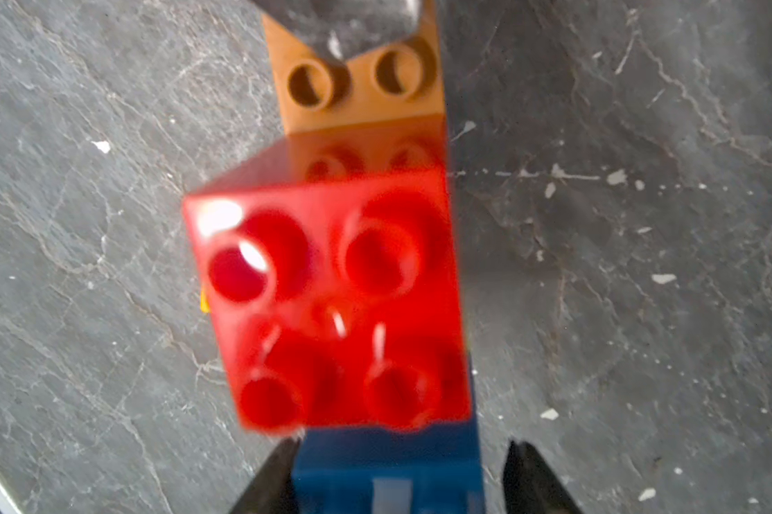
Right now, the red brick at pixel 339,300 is 2 inches from the gripper tips.
